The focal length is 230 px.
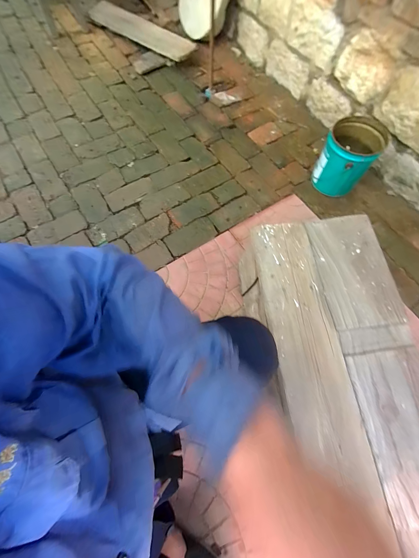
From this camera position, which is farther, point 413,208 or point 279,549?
point 413,208

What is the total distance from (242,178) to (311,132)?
1.817 ft

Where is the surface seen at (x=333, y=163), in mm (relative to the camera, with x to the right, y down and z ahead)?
(546, -512, 1019)

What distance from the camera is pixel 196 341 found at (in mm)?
197

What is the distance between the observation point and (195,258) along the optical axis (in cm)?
98.3

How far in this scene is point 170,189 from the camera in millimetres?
1115

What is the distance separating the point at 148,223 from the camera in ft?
3.389

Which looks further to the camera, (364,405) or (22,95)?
(22,95)

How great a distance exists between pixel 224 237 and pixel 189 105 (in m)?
0.971

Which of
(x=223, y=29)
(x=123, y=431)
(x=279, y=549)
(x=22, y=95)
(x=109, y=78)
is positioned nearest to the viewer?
(x=123, y=431)

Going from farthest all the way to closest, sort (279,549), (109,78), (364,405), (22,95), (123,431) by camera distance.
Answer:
1. (109,78)
2. (22,95)
3. (279,549)
4. (364,405)
5. (123,431)

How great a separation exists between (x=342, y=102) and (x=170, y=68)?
43.84 inches

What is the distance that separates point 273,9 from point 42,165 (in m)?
1.627

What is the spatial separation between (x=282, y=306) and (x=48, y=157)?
1300mm

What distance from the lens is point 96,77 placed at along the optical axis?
139.6cm

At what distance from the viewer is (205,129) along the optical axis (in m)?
1.296

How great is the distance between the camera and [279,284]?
0.638m

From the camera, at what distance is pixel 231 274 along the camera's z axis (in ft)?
3.137

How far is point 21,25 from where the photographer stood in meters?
1.629

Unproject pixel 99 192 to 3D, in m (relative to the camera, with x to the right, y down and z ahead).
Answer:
(-0.518, -0.407, 1.089)

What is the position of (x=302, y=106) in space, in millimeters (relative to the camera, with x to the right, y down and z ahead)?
(569, -1050, 1407)

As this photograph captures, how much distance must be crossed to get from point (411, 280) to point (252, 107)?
130.5 cm

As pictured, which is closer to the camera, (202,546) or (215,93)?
(202,546)
